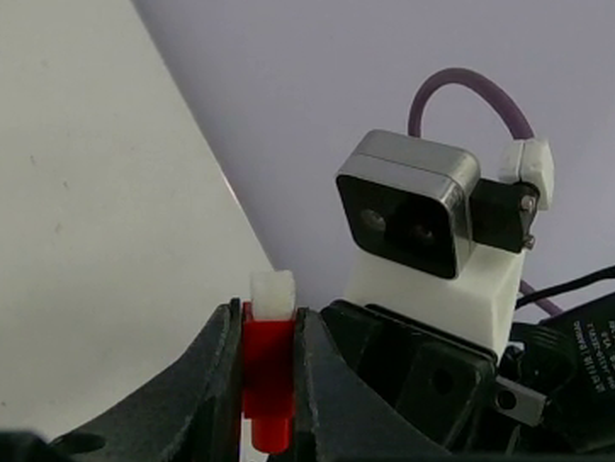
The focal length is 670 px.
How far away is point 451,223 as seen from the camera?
0.20 meters

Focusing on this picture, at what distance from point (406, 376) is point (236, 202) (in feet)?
2.13

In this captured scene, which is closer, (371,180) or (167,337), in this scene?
(371,180)

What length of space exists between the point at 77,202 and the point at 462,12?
0.47 meters

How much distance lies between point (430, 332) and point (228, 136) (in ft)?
2.27

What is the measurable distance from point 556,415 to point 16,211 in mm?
432

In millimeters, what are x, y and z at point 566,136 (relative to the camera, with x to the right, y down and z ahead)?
(290, -106, 748)

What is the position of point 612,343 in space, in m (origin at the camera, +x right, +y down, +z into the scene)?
(0.116, 0.043, 0.253)

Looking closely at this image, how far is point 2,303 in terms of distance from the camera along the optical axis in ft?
1.57

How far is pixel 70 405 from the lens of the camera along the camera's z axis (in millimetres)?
493

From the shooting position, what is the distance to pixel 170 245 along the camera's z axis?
0.68 metres

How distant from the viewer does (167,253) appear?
671mm

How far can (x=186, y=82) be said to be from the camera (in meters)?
0.89

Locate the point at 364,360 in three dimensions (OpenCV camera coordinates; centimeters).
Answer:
(1.8, 4.1, 21.0)

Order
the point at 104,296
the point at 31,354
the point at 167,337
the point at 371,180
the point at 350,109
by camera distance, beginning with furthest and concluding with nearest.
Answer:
the point at 350,109 > the point at 167,337 > the point at 104,296 > the point at 31,354 > the point at 371,180

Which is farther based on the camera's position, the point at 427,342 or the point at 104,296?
the point at 104,296

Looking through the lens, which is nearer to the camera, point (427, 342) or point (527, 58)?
point (427, 342)

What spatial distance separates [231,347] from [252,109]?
2.534 feet

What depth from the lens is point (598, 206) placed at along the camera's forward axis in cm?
75.3

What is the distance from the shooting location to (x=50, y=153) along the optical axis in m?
0.59

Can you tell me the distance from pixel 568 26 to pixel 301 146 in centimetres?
33.8

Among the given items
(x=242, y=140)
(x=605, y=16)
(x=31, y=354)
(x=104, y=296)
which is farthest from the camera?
(x=242, y=140)

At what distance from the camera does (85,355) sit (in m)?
0.53
